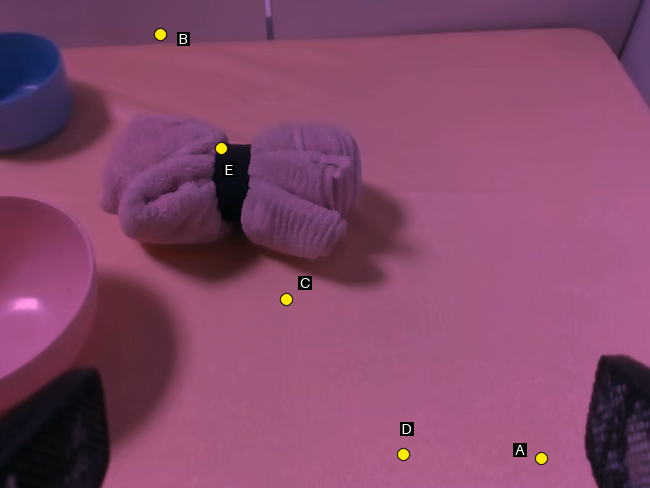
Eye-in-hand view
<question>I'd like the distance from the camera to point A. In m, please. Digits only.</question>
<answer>0.337</answer>
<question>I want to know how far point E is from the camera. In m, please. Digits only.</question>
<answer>0.421</answer>
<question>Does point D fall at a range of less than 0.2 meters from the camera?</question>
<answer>no</answer>
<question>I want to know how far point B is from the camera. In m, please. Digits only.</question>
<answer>0.688</answer>
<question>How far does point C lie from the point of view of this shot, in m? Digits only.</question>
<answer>0.421</answer>
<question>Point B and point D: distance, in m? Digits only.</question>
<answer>0.602</answer>
